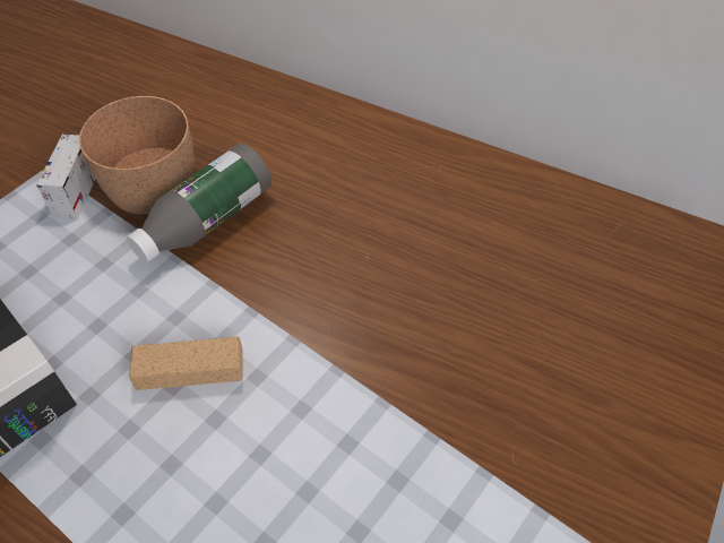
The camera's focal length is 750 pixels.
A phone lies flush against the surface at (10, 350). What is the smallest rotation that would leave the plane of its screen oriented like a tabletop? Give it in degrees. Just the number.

0

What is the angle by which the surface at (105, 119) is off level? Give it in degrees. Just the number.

89

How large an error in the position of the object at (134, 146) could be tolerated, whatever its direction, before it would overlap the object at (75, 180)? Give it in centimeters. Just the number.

0.9

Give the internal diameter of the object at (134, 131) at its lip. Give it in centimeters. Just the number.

10.0

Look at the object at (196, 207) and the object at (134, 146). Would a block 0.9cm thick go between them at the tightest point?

No

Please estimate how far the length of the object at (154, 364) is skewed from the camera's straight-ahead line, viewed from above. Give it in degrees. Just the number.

85

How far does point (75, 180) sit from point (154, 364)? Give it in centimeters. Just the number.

22.9

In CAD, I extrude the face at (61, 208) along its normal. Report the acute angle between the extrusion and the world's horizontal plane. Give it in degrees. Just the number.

0

